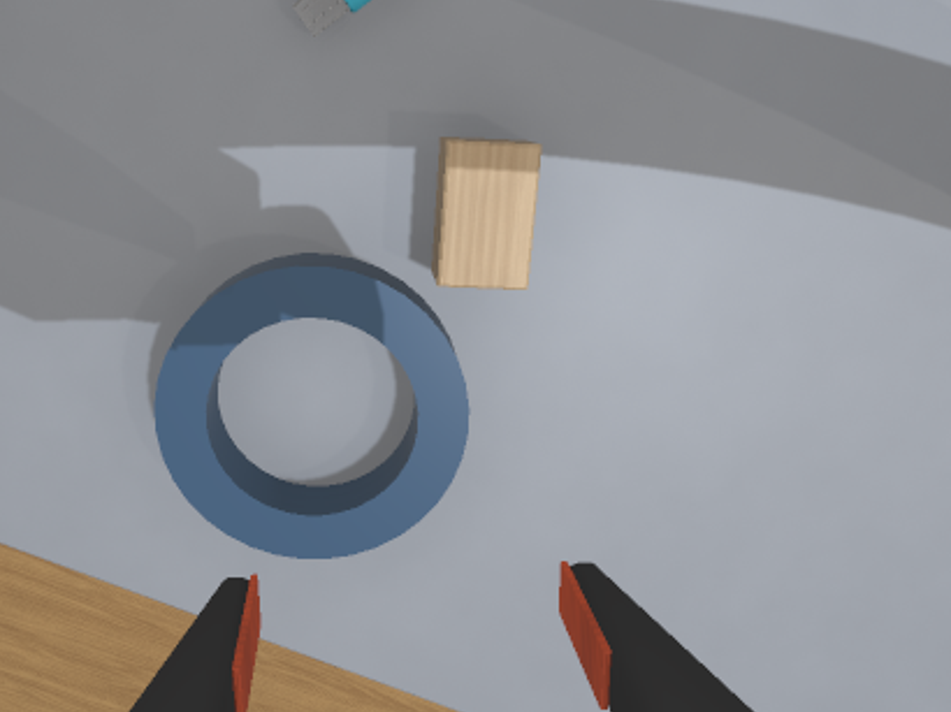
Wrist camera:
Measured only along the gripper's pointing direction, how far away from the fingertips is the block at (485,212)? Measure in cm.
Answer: 12.2
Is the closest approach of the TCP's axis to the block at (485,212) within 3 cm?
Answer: no
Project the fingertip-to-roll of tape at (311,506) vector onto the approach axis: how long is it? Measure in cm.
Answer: 13.6
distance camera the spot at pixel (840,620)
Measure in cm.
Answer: 34.4
